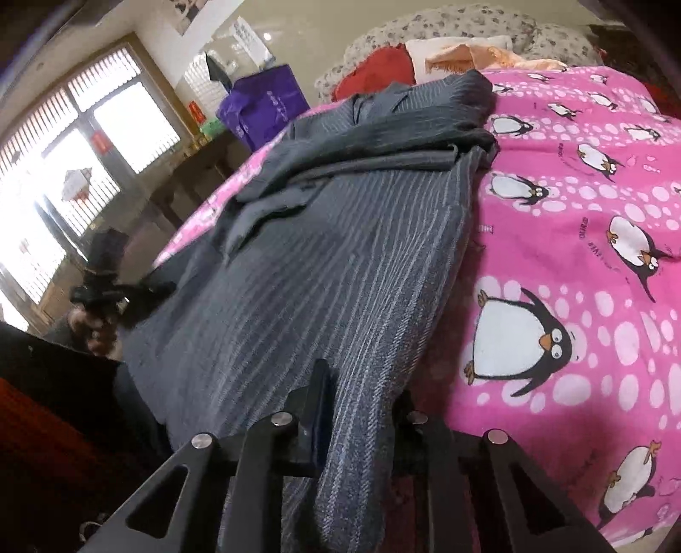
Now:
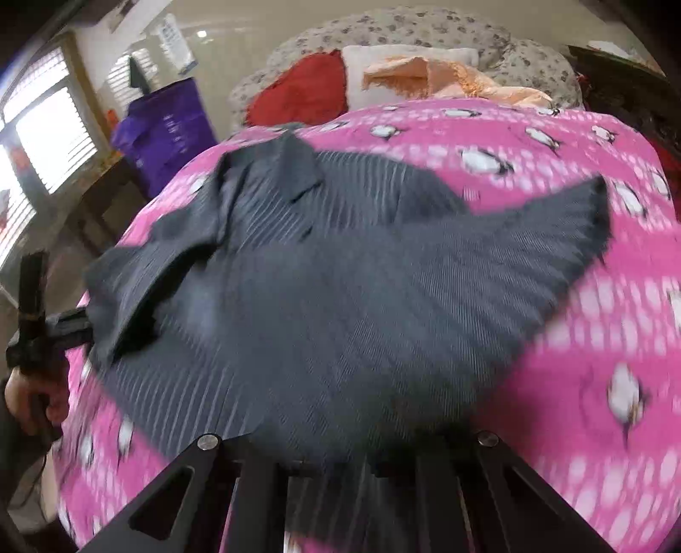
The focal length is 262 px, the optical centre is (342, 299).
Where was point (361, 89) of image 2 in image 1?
[425, 73]
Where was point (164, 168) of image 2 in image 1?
[272, 130]
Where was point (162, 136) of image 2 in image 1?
[267, 107]
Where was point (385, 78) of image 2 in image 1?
[441, 63]
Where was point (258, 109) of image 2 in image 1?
[342, 93]
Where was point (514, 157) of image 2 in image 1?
[514, 85]
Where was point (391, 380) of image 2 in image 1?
[444, 131]
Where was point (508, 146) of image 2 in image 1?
[512, 81]
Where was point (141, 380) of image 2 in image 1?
[286, 188]
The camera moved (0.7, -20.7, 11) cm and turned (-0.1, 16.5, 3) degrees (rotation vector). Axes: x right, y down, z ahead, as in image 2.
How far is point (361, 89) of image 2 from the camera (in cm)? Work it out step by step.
In image 1: (425, 73)
Lens distortion: too large to triangulate
Depth ≈ 54.8 cm
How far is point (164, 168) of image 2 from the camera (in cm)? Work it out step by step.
In image 1: (272, 130)
Lens distortion: too large to triangulate
Depth ≈ 55.1 cm
